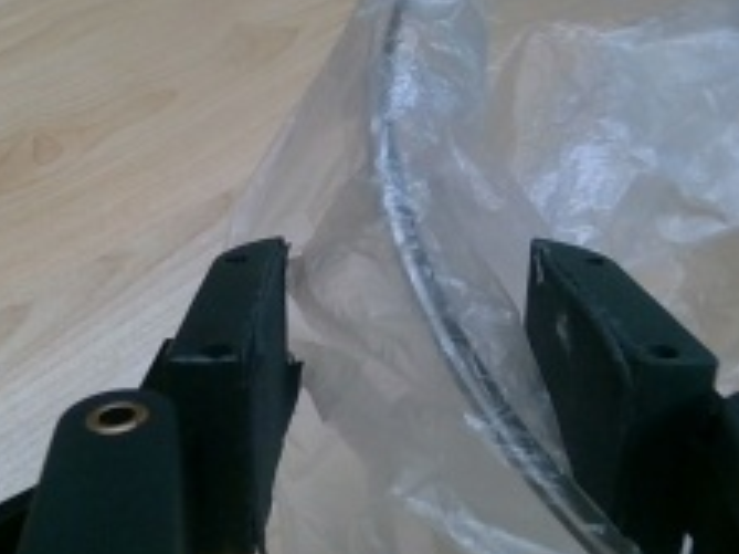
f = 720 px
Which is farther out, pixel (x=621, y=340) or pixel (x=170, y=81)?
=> pixel (x=170, y=81)
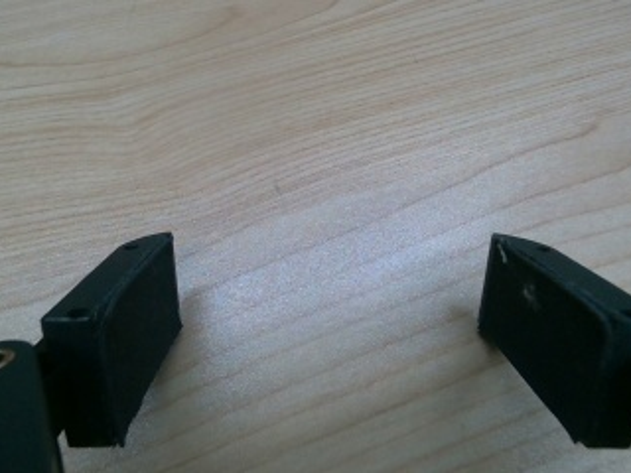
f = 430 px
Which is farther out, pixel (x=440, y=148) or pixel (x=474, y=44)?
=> pixel (x=474, y=44)
